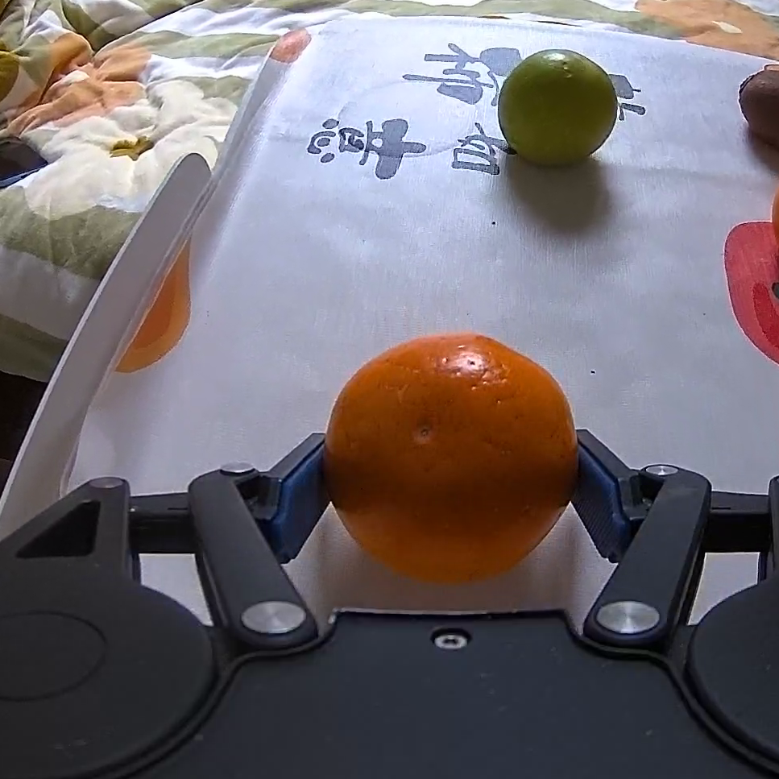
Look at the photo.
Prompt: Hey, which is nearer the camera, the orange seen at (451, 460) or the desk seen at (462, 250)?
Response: the orange

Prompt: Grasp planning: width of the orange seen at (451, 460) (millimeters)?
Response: 54 millimeters

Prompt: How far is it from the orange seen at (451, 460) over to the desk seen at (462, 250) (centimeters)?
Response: 12.5 centimeters

